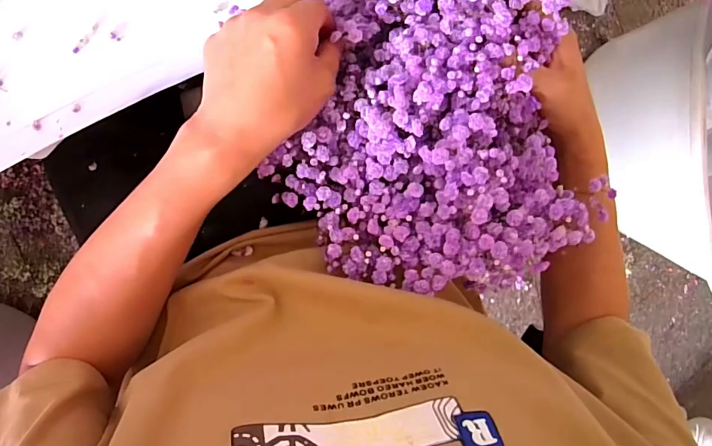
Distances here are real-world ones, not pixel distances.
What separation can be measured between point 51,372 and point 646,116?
4.315 feet

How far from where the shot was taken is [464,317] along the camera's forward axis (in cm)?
30.7

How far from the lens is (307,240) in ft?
1.222

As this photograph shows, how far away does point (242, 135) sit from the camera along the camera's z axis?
0.270m

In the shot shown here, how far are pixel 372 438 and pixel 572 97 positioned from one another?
0.875 ft

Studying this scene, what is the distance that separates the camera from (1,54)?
1.068 ft

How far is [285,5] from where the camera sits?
27.5 centimetres

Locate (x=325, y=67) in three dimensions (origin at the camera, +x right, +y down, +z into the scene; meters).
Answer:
(-0.018, -0.103, 0.297)

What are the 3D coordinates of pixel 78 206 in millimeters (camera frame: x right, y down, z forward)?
(-298, -18, 439)

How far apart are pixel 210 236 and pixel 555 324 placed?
0.322 m

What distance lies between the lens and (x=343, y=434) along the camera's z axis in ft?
0.720

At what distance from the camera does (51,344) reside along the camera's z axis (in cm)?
26.0

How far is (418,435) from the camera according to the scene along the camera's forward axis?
21.7 centimetres

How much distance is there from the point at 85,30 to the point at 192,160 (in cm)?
21.0

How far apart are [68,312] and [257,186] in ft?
0.600

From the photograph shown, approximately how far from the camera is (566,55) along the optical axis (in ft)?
1.038

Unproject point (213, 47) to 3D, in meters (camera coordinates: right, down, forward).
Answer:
(-0.091, -0.116, 0.281)
